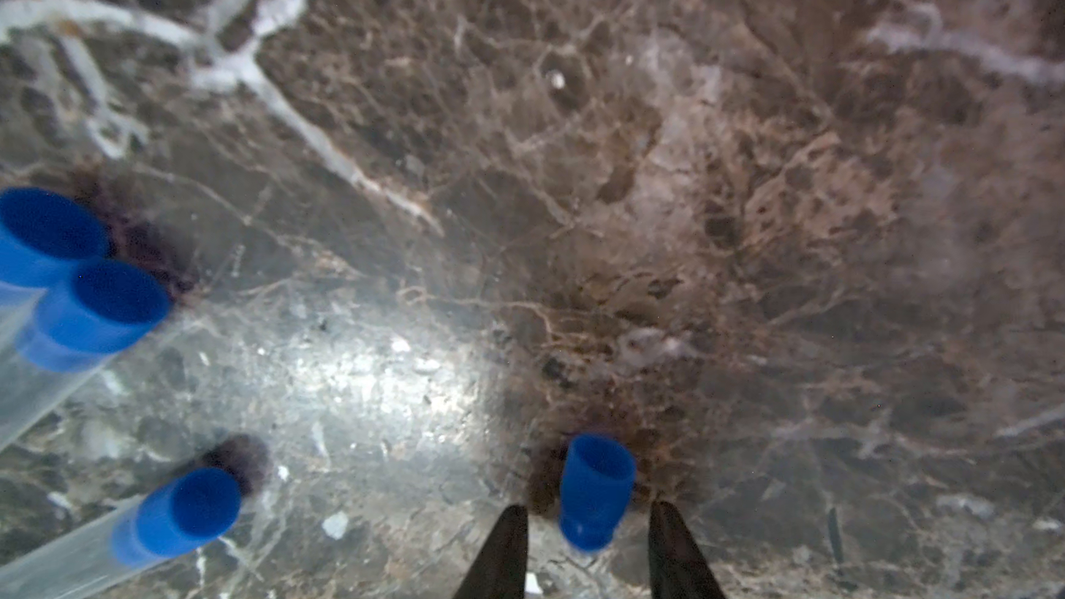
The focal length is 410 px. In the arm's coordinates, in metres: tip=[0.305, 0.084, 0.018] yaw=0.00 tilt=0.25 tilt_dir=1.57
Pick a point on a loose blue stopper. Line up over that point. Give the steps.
Loose blue stopper: pixel (597, 488)
Spot straight below the gripper: (585, 524)
Offset right in the picture ~ 0.002 m
Offset up in the picture ~ 0.015 m
Picture right, in the arm's axes = (cos(yaw), sin(yaw)) = (cos(0.00), sin(0.00)) = (1.000, 0.000)
Picture up, in the arm's axes = (-sin(yaw), cos(yaw)) = (0.000, 1.000)
Move = offset right * picture right + offset up * picture up = 0.002 * (1.000, 0.000) + 0.015 * (0.000, 1.000) = (0.002, 0.015) m
Goal = tip + move = (0.305, 0.084) + (0.002, 0.015) = (0.307, 0.099) m
Distance to move = sqrt(0.002**2 + 0.015**2) = 0.015 m
Lined up to begin with (within 0.02 m)? 0.015 < 0.02, so yes
